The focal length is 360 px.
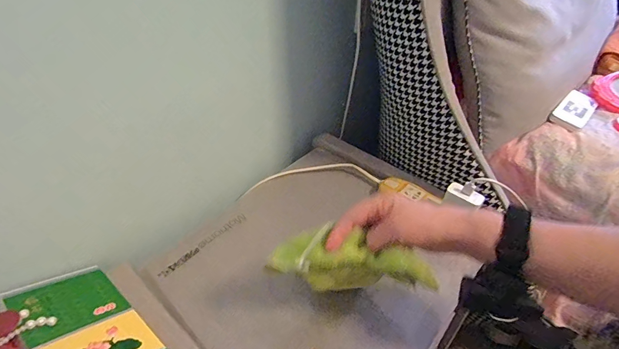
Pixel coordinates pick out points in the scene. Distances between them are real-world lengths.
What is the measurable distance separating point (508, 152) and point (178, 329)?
0.623 meters

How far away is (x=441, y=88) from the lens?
1.717ft

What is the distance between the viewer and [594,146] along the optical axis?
24.68 inches

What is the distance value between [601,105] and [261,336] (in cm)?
75.5

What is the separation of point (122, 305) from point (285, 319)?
21.1 cm

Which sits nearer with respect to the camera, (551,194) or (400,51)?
(400,51)

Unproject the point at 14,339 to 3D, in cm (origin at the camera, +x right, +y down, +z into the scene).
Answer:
(-31.4, 17.5, 38.4)

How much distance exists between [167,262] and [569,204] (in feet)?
2.224

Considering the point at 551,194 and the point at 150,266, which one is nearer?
the point at 150,266

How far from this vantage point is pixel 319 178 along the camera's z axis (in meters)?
0.669

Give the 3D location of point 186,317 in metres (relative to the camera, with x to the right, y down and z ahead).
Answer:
(-0.161, 0.186, 0.471)

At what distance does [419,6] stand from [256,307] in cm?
45.3

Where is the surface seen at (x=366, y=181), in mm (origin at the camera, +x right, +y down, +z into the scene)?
(103, 13, 656)

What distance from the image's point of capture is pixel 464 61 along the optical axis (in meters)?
0.587

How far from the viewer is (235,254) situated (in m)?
0.556

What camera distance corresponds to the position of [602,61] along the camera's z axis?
79.9cm

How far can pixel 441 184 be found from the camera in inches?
24.53

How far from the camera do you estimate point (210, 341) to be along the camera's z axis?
0.444 m

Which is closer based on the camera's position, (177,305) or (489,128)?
(177,305)

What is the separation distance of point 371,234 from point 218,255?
0.267 m

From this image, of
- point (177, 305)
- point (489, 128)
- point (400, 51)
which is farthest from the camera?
point (489, 128)

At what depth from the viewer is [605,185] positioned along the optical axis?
596 mm

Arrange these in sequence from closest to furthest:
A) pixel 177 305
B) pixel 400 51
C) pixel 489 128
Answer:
pixel 177 305 → pixel 400 51 → pixel 489 128
